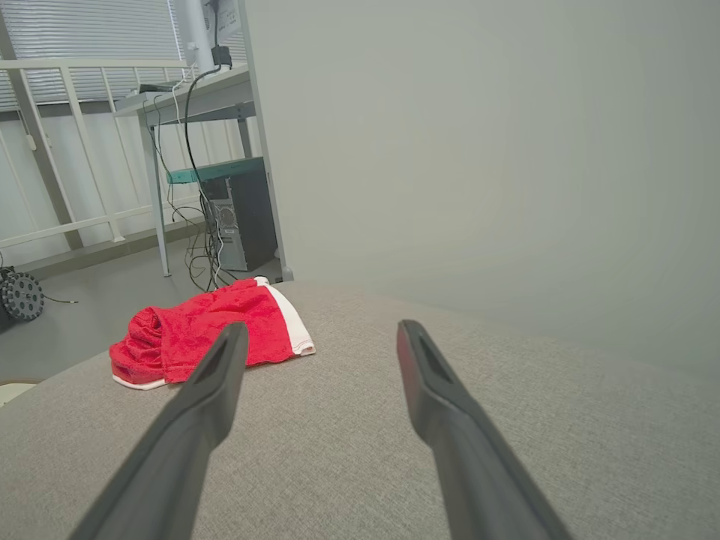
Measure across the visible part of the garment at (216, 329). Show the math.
Physical size ~ 20.9 cm
Edge pixels: (110, 352), (296, 313)
Size in pixels = sqrt((296 - 110)**2 + (352 - 313)**2) = 190 px
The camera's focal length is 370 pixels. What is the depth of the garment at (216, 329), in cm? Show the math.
Depth = focal length * physical size / size in pixels = 370 * 20.9 / 190 = 40.7 cm
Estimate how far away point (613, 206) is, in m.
0.51
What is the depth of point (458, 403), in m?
0.07
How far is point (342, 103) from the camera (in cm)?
75.1
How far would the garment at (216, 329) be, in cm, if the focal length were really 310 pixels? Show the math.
Depth = focal length * physical size / size in pixels = 310 * 20.9 / 190 = 34.1 cm
